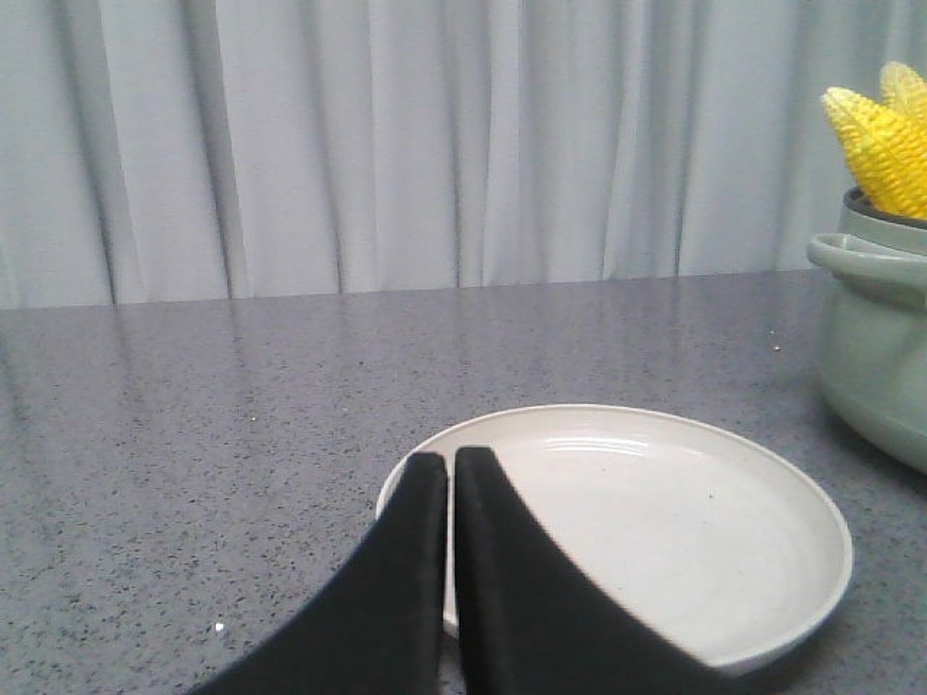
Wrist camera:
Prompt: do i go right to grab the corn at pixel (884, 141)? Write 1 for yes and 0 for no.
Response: 1

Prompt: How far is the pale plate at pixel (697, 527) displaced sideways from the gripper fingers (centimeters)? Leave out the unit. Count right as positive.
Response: 11.8

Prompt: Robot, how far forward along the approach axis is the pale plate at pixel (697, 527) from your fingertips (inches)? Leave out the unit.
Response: 6.6

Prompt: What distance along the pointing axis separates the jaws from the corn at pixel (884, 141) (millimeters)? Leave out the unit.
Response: 271

